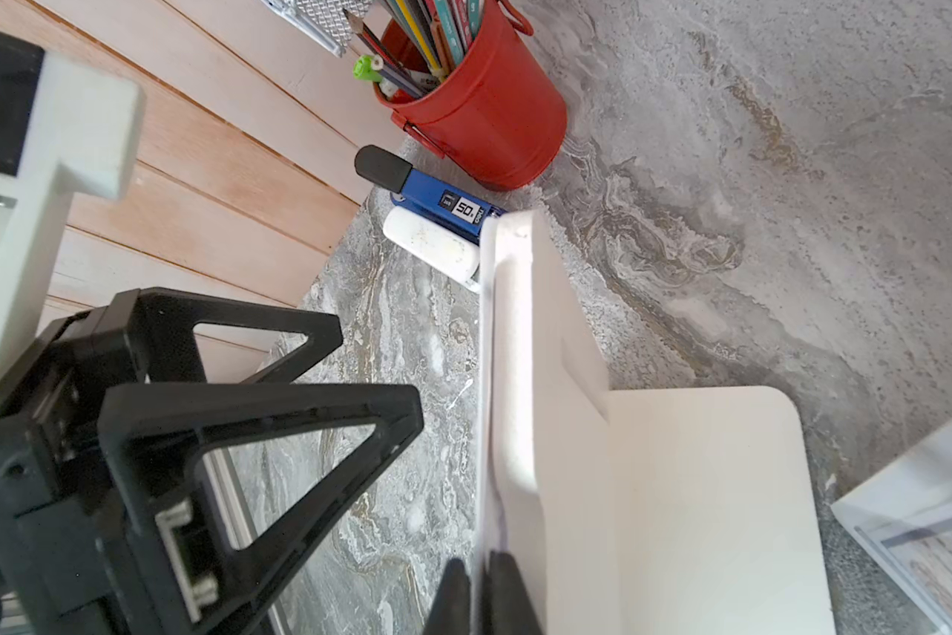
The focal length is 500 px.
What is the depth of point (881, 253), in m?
0.246
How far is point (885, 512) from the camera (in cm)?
18.5
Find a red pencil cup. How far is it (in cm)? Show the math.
Position in the image: (490, 119)
Edges: (434, 151), (533, 57)
Apparent span = √((533 - 434)² + (151 - 57)²) = 137 px
Physical span ≈ 8.8 cm
Depth = focal length · physical span / apparent span = 500 · 8.8 / 137 = 32.1 cm
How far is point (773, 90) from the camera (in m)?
0.297
